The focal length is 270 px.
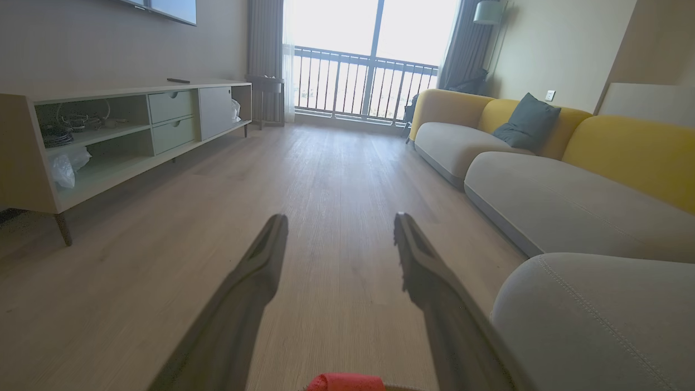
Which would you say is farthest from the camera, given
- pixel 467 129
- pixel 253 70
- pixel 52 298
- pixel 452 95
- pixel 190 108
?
pixel 253 70

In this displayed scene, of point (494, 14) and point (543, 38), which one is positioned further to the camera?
point (494, 14)

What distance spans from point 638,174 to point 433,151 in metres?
1.305

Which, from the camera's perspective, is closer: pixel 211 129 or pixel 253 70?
pixel 211 129

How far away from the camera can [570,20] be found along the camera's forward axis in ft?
6.638

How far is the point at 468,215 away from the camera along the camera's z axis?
1566 mm

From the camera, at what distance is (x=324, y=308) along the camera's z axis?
2.740 feet

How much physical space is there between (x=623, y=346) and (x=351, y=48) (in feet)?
12.263

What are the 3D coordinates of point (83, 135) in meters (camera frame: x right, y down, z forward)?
(-0.997, -0.227, 0.993)

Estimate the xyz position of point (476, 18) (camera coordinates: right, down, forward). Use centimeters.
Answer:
(146.1, -200.9, 300.0)

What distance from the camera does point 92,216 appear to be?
111.4 centimetres

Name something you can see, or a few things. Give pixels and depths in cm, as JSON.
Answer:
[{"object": "clothing", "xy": [345, 385], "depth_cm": 47.2}, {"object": "seat", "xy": [601, 313], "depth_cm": 43.7}]

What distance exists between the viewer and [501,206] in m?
1.355

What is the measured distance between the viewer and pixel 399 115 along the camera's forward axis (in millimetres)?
3736

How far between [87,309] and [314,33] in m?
3.556

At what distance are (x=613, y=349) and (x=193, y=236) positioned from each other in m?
1.227

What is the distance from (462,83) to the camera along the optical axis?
3216 mm

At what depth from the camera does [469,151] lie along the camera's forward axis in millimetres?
1794
